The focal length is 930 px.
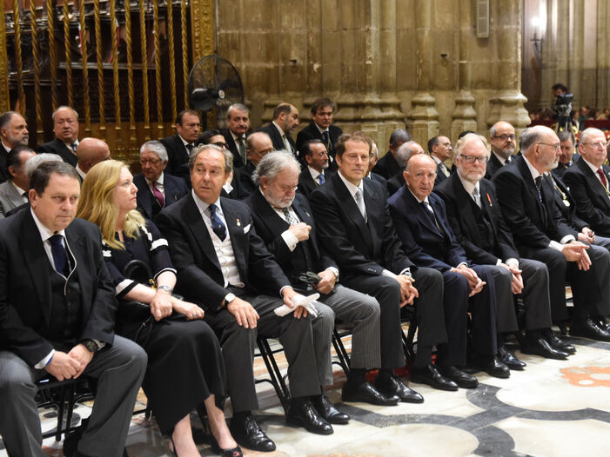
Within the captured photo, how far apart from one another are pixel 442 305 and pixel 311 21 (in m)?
4.97

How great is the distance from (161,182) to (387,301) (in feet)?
6.36

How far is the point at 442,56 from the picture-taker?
9.55m

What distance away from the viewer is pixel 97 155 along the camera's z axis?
5747mm

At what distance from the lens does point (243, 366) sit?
417 cm

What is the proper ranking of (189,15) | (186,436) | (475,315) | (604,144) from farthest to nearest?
1. (189,15)
2. (604,144)
3. (475,315)
4. (186,436)

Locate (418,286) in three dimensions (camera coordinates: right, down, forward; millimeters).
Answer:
(624, 317, 5064)

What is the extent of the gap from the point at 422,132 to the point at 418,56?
0.80m

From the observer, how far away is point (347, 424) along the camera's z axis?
14.5 feet

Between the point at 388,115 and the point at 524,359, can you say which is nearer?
the point at 524,359

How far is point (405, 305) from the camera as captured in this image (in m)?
5.11

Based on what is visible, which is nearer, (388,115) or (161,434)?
(161,434)

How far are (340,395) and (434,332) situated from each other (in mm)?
614

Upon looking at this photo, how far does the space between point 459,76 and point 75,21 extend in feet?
12.6

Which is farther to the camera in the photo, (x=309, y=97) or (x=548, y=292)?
(x=309, y=97)

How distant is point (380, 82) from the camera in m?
9.33

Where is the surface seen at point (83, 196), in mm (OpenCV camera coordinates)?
(-1010, -145, 4293)

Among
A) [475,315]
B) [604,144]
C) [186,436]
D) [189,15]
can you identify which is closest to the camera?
[186,436]

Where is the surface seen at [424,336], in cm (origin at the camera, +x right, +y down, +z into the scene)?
(64, 59, 500)

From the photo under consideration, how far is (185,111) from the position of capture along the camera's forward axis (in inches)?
283

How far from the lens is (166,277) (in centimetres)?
425

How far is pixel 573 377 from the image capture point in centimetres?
509

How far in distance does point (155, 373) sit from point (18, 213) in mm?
859
